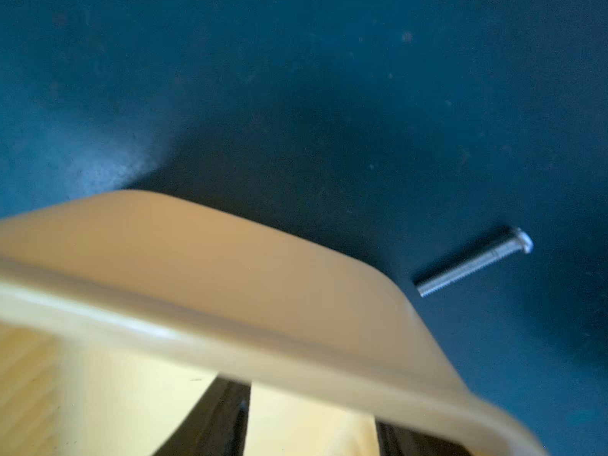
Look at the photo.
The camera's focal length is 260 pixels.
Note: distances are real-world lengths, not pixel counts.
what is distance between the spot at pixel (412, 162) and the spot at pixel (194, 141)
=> about 77 millimeters
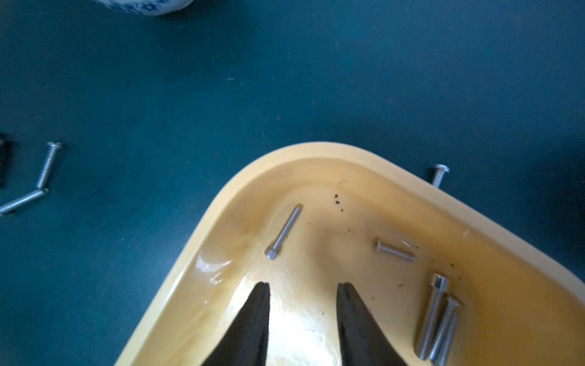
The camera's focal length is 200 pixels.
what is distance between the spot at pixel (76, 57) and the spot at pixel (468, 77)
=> about 309 millimeters
